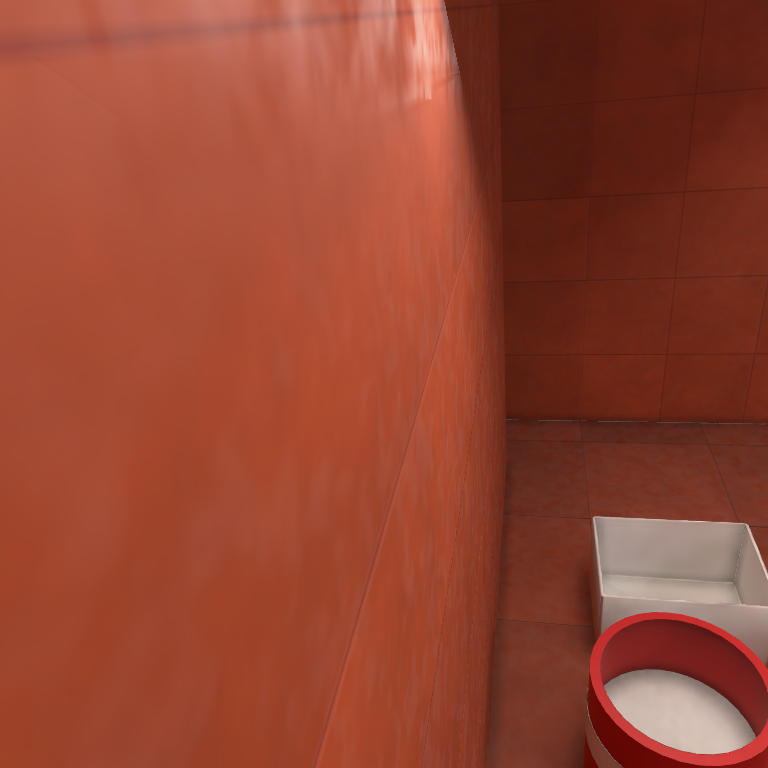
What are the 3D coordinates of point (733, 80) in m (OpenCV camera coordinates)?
(1.062, -0.922, 2.040)

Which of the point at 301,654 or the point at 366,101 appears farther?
the point at 366,101

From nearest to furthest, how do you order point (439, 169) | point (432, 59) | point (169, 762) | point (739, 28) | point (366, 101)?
point (169, 762) → point (366, 101) → point (432, 59) → point (439, 169) → point (739, 28)

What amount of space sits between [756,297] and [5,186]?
2616mm

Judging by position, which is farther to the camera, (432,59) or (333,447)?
(432,59)

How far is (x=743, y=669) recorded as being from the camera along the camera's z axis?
1.375m

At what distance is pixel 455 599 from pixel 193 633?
72.1 cm

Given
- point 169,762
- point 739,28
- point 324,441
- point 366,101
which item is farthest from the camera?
point 739,28

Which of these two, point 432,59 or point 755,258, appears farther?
point 755,258

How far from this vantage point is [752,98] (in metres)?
2.054

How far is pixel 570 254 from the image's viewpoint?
239.3cm

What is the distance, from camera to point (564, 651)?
1.762 m

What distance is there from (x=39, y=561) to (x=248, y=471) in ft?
0.336

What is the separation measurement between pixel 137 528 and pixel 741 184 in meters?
2.445

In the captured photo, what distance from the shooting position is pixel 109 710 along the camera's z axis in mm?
159

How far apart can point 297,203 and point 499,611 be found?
1.807 m

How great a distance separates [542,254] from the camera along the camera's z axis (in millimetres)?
2412

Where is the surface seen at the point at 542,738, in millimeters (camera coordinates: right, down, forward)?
(368, 823, 1560)

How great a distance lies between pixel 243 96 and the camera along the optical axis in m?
0.230

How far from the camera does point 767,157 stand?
2.124 m

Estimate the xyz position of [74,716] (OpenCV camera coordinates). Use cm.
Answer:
(-6.8, 7.3, 14.7)

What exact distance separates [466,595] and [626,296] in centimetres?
171.9

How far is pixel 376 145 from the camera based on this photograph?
424 millimetres
